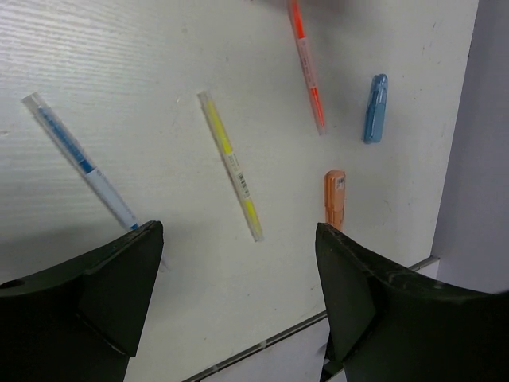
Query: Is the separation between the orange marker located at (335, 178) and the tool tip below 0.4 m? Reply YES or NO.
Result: YES
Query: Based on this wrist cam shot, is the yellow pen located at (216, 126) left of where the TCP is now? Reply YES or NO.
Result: YES
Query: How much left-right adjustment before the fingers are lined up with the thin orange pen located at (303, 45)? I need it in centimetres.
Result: Roughly 5.6 cm right.
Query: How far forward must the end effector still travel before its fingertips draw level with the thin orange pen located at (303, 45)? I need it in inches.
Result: 8.4 in.
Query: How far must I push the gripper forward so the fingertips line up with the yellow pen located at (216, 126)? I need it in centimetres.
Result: Something like 12.1 cm.
